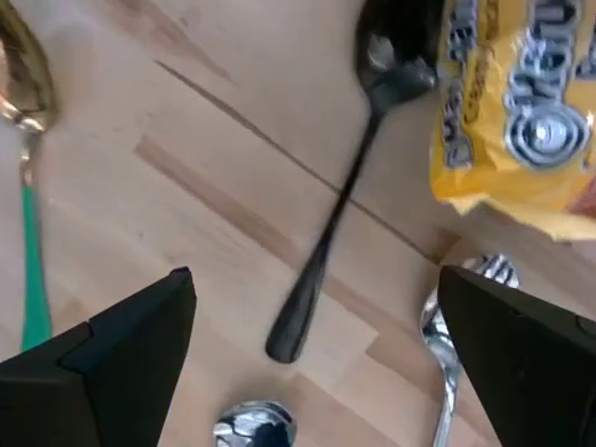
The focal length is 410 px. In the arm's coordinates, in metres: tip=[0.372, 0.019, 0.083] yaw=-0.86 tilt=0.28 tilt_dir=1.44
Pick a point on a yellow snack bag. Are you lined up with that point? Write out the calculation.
Yellow snack bag: pixel (564, 113)
Spot straight below the gripper: (344, 231)
Error right in the picture ≈ 0.068 m
Error up in the picture ≈ 0.048 m
Picture right, in the arm's axes = (cos(yaw), sin(yaw)) = (cos(-0.86), sin(-0.86)) = (0.652, -0.758)
Picture up, in the arm's axes = (-sin(yaw), cos(yaw)) = (0.758, 0.652)
Move = error right × picture right + error up × picture up = 0.068 × (0.652, -0.758) + 0.048 × (0.758, 0.652) = (0.081, -0.020) m
Goal = tip + move = (0.372, 0.019) + (0.081, -0.020) = (0.453, -0.001) m
Distance to move = √(0.081² + (-0.020)²) = 0.083 m
Lined up (within 0.02 m)? 0.083 ≥ 0.02, so no
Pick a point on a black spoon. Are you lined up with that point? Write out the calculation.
Black spoon: pixel (343, 200)
Spot straight below the gripper: (344, 231)
Error right in the picture ≈ 0.000 m
Error up in the picture ≈ 0.015 m
Picture right, in the arm's axes = (cos(yaw), sin(yaw)) = (cos(-0.86), sin(-0.86)) = (0.652, -0.758)
Picture up, in the arm's axes = (-sin(yaw), cos(yaw)) = (0.758, 0.652)
Move = error right × picture right + error up × picture up = 0.000 × (0.652, -0.758) + 0.015 × (0.758, 0.652) = (0.011, 0.010) m
Goal = tip + move = (0.372, 0.019) + (0.011, 0.010) = (0.383, 0.029) m
Distance to move = √(0.011² + 0.010²) = 0.015 m
Lined up (within 0.02 m)? 0.015 < 0.02, so yes
